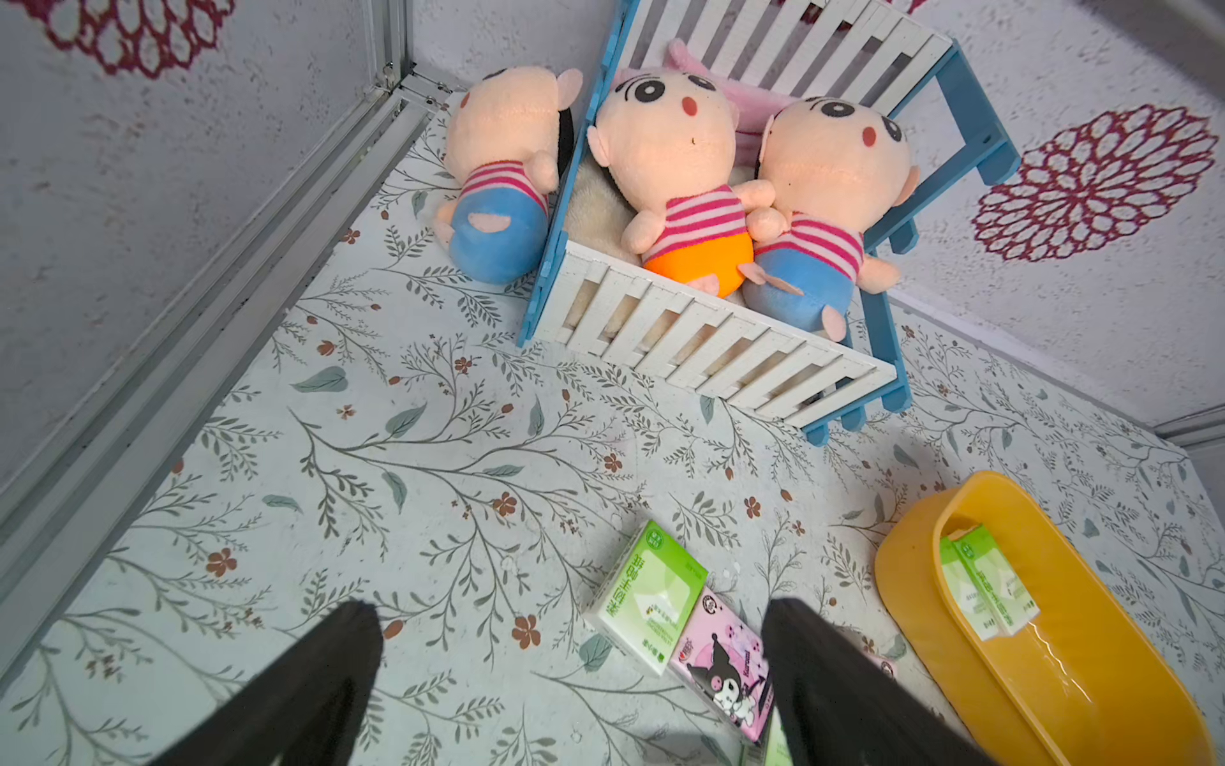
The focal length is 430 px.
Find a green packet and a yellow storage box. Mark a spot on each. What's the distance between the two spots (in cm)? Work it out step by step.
Green packet: pixel (644, 602), depth: about 27.3 cm
Yellow storage box: pixel (1065, 692), depth: about 37.3 cm
Offset across the image: about 39.9 cm
Depth offset = 37.3 - 27.3 = 10.0 cm
Straight-line distance = sqrt(offset across the image^2 + depth offset^2) = sqrt(39.9^2 + 10.0^2) = 41.1 cm
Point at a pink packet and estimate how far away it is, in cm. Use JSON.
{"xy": [716, 660], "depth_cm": 27.3}
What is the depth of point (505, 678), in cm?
25.6
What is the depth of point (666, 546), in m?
0.293
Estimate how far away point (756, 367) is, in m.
0.353
